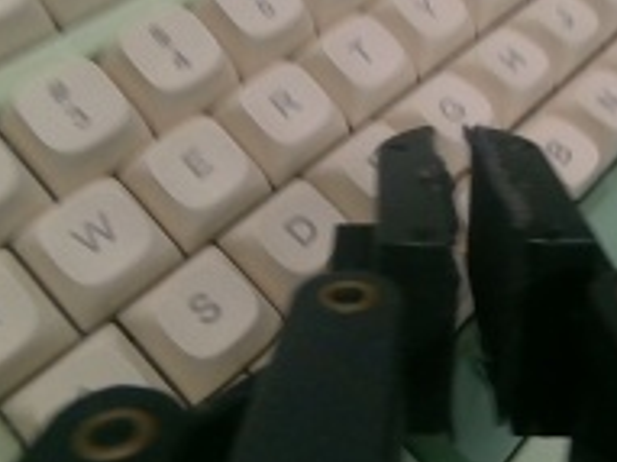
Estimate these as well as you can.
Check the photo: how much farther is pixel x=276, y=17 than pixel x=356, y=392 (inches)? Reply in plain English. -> Just about 2.4 inches.
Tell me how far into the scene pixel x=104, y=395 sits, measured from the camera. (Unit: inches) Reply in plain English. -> 2.6 inches.
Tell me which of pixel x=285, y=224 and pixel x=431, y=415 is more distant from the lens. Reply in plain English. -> Pixel x=285, y=224 is deeper.
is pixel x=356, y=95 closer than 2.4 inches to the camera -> no
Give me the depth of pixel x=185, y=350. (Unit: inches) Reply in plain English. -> It's roughly 3.9 inches from the lens.
